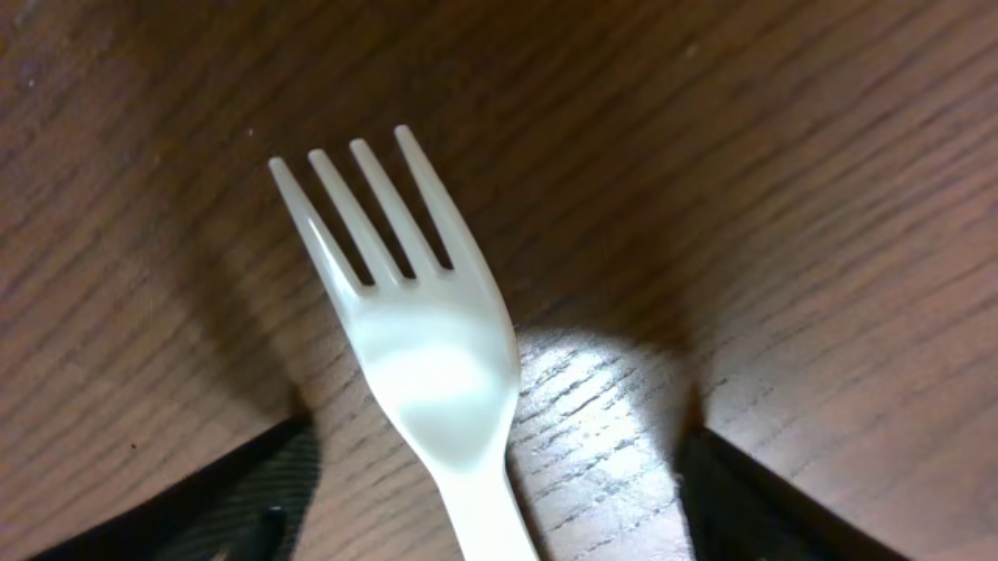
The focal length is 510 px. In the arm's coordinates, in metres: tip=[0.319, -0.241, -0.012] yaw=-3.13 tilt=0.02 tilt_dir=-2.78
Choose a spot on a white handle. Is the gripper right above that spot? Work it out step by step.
White handle: pixel (479, 501)
Where the gripper would land: (493, 463)
Gap right in the picture ≈ -0.003 m
Gap up in the picture ≈ -0.008 m
Picture right, in the arm's axes = (cos(yaw), sin(yaw)) = (cos(-3.13), sin(-3.13)) = (-1.000, -0.012)
Picture up, in the arm's axes = (-sin(yaw), cos(yaw)) = (0.012, -1.000)
Move = gap right × picture right + gap up × picture up = -0.003 × (-1.000, -0.012) + (-0.008) × (0.012, -1.000) = (0.003, 0.008) m
Goal = tip + move = (0.319, -0.241) + (0.003, 0.008) = (0.322, -0.233) m
Distance to move = √(0.003² + 0.008²) = 0.009 m
Lined up (within 0.02 m)? 0.009 < 0.02, so yes
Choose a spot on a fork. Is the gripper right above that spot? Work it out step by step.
Fork: pixel (428, 328)
Where the gripper would land: (493, 463)
Gap right in the picture ≈ -0.011 m
Gap up in the picture ≈ 0.031 m
Picture right, in the arm's axes = (cos(yaw), sin(yaw)) = (cos(-3.13), sin(-3.13)) = (-1.000, -0.012)
Picture up, in the arm's axes = (-sin(yaw), cos(yaw)) = (0.012, -1.000)
Move = gap right × picture right + gap up × picture up = -0.011 × (-1.000, -0.012) + 0.031 × (0.012, -1.000) = (0.011, -0.031) m
Goal = tip + move = (0.319, -0.241) + (0.011, -0.031) = (0.330, -0.272) m
Distance to move = √(0.011² + (-0.031)²) = 0.033 m
Lined up (within 0.02 m)? 0.033 ≥ 0.02, so no
